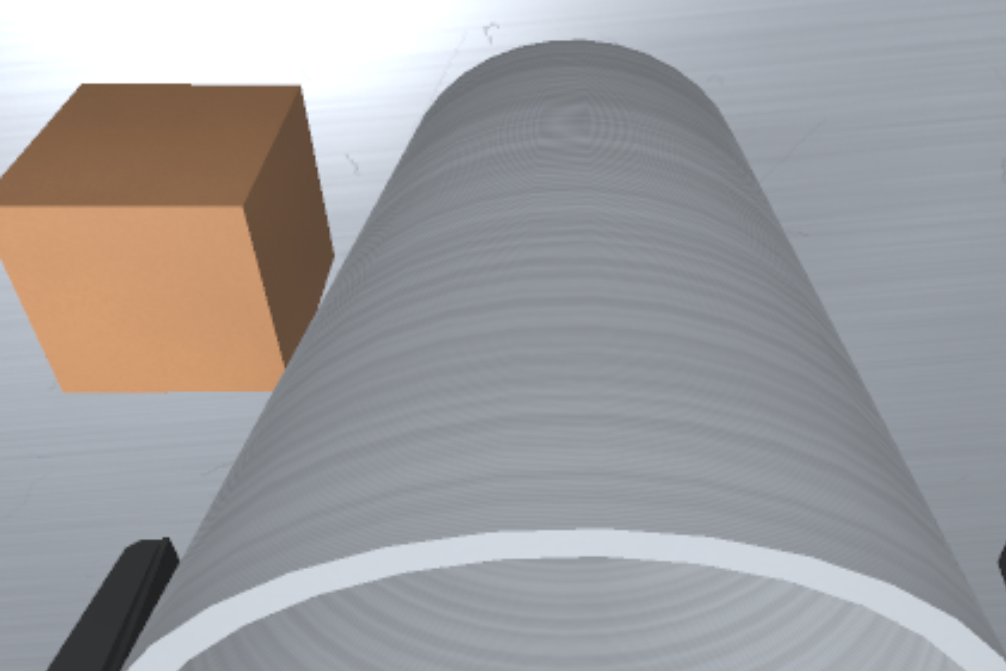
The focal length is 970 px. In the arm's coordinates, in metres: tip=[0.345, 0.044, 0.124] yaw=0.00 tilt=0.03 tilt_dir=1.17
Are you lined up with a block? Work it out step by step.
Block: pixel (168, 235)
Where the gripper would land: (587, 186)
Error right in the picture ≈ -0.056 m
Error up in the picture ≈ 0.012 m, after correcting for the viewing angle (in raw pixels, the point is below the landing spot)
Picture right, in the arm's axes = (cos(yaw), sin(yaw)) = (cos(0.00), sin(0.00)) = (1.000, 0.000)
Picture up, in the arm's axes = (-sin(yaw), cos(yaw)) = (0.000, 1.000)
Move = error right × picture right + error up × picture up = -0.056 × (1.000, 0.000) + 0.012 × (0.000, 1.000) = (-0.056, 0.012) m
Goal = tip + move = (0.345, 0.044) + (-0.056, 0.012) = (0.289, 0.056) m
Distance to move = √((-0.056)² + 0.012²) = 0.057 m
Lined up (within 0.02 m)? 0.057 ≥ 0.02, so no
